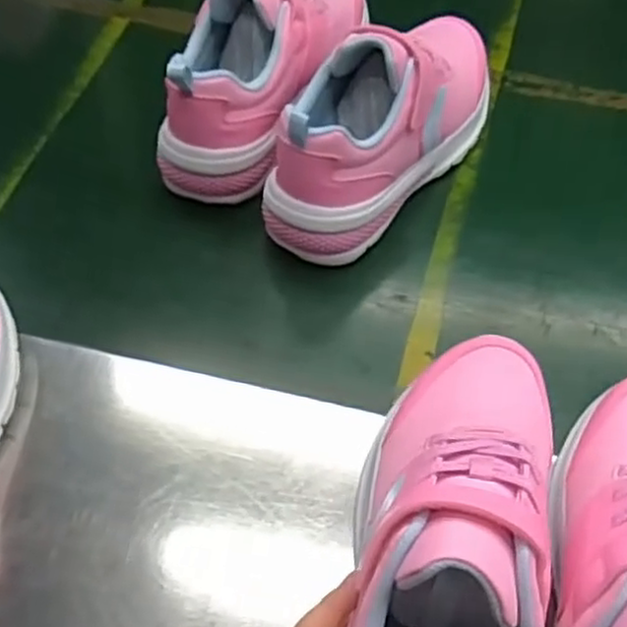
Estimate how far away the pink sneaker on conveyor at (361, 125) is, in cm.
54.8
